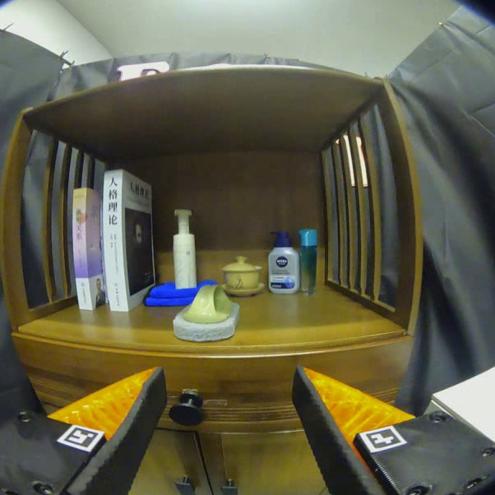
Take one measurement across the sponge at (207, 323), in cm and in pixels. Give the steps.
Physical size ≈ 7.5 cm
Opposite edges: (173, 327), (238, 320)
Apparent size = √((238 − 173)² + (327 − 320)²) = 65 px
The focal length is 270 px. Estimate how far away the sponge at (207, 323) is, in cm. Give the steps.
Depth = focal length × physical size ÷ apparent size = 270 × 7.5 ÷ 65 = 31.2 cm
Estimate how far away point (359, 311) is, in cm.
37.2
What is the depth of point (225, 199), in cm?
60.8
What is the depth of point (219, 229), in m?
0.614
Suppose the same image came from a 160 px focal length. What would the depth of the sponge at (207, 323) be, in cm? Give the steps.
Depth = focal length × physical size ÷ apparent size = 160 × 7.5 ÷ 65 = 18.5 cm
